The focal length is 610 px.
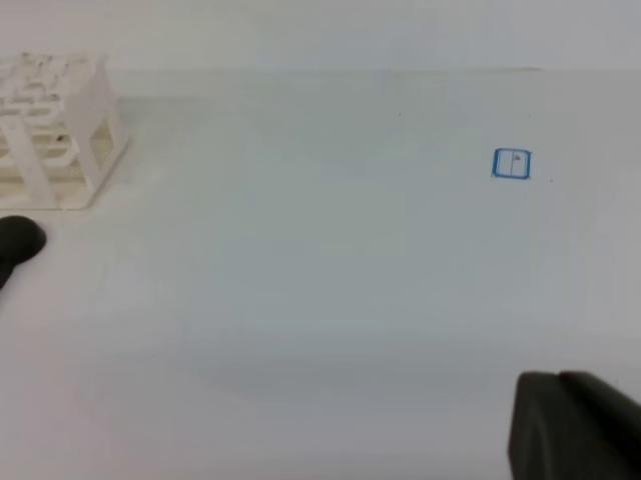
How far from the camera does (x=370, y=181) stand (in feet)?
1.426

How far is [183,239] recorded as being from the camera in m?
0.391

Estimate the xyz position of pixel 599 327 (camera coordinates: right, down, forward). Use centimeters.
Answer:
(15.7, 3.8, 33.2)

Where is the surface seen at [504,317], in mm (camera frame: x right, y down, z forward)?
(108, 33, 338)

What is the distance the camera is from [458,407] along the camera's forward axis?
296 mm

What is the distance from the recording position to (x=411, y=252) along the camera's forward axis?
1.240 ft

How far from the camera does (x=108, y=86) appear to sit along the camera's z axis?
1.427ft

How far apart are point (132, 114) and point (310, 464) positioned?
35.3 centimetres

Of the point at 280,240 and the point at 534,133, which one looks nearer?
the point at 280,240

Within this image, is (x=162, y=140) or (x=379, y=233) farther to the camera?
(x=162, y=140)

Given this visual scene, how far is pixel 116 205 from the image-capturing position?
1.376 ft

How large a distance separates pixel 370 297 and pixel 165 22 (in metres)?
0.350

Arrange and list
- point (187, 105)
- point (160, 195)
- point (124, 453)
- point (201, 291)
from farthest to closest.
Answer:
point (187, 105)
point (160, 195)
point (201, 291)
point (124, 453)

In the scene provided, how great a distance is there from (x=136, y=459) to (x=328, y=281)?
144 millimetres

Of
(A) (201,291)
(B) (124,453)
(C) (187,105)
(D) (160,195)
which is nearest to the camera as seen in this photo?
(B) (124,453)

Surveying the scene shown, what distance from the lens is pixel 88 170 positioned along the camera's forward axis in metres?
0.432

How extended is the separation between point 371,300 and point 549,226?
13.6cm

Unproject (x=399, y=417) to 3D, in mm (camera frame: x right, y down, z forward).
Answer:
(43, 76, 292)

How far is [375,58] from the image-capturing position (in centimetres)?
56.2

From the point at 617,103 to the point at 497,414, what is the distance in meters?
0.341

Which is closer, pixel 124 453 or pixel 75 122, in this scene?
pixel 124 453

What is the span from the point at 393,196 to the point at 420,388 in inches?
6.26

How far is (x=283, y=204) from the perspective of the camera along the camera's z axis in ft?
1.365
